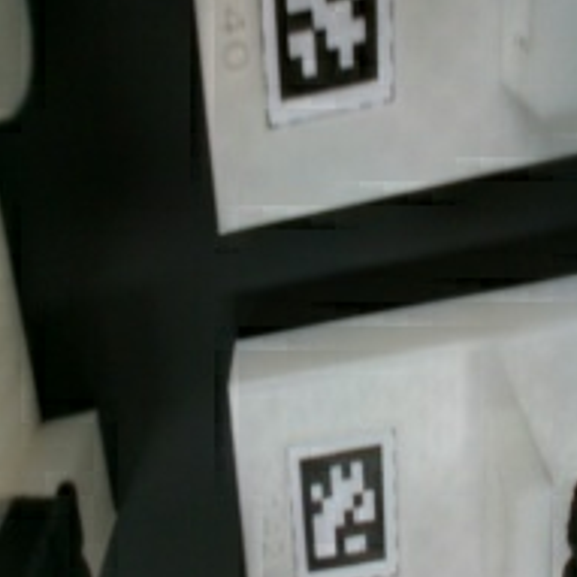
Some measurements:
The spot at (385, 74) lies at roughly 9.7 centimetres from the camera.
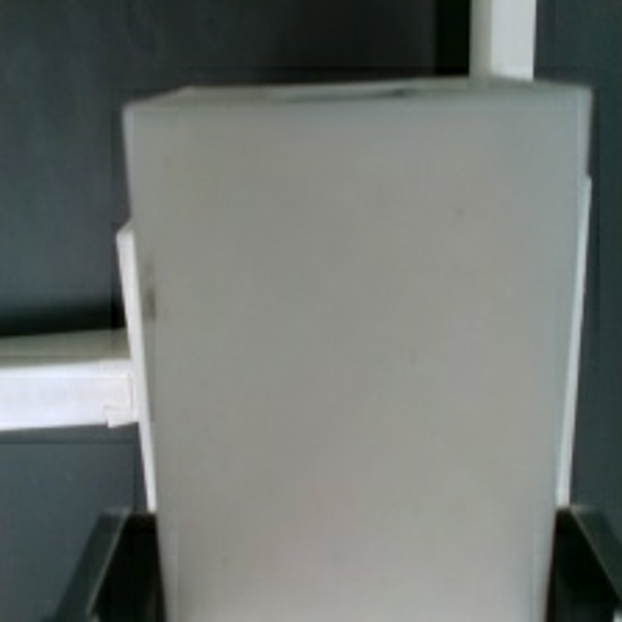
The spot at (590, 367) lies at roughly 26.0 centimetres from the camera.
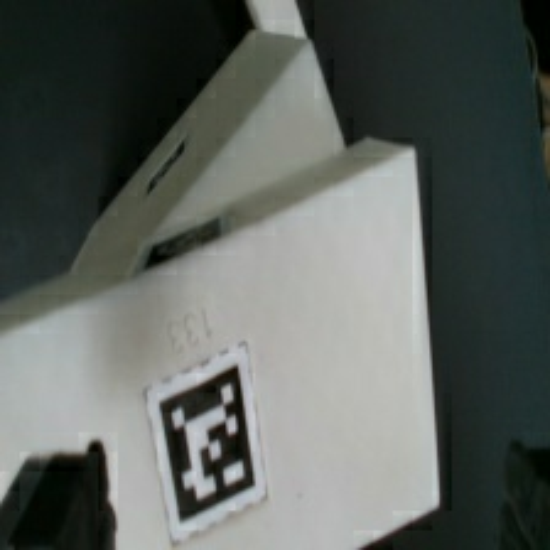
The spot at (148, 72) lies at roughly 23.7 centimetres from the camera.
